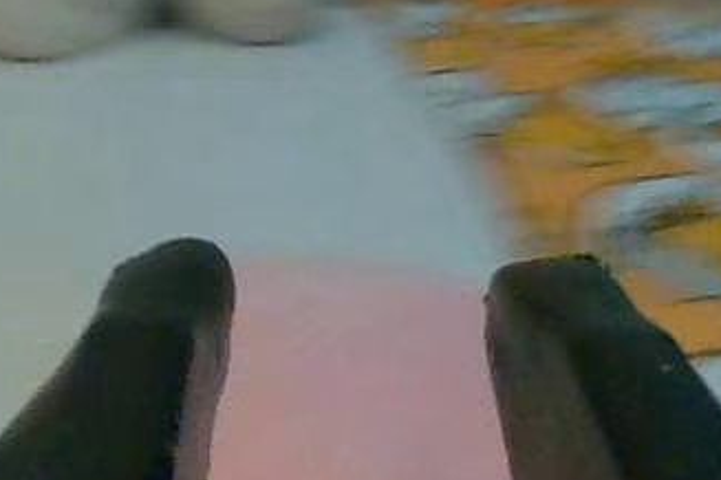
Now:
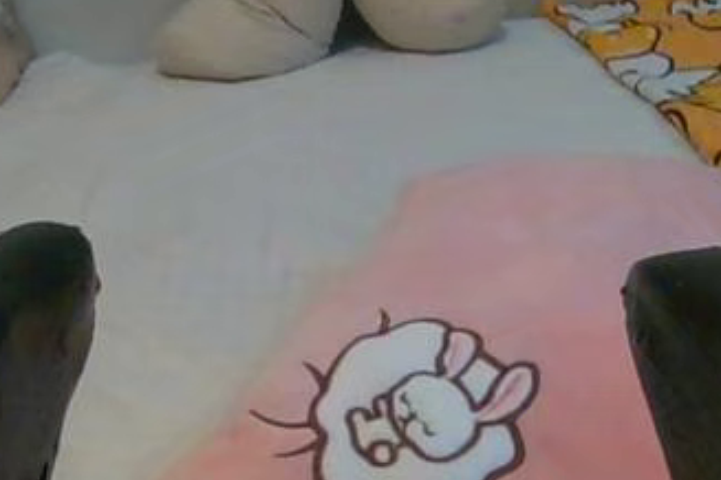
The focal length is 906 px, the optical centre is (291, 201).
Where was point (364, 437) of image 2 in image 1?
out of view
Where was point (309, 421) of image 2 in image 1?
out of view
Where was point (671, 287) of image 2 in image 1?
on the gripper
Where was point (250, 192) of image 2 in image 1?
[19, 220]
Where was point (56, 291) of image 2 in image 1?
on the gripper
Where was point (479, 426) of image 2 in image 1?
out of view
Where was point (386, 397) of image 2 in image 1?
out of view
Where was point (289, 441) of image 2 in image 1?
out of view
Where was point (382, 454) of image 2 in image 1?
out of view
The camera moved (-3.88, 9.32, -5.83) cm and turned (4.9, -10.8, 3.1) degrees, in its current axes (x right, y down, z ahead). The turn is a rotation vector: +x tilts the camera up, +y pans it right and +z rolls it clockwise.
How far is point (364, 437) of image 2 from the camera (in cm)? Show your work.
In image 1: out of view, so can't triangulate
Estimated depth ≈ 27.7 cm
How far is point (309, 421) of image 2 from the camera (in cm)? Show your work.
In image 1: out of view, so can't triangulate
Estimated depth ≈ 28.8 cm
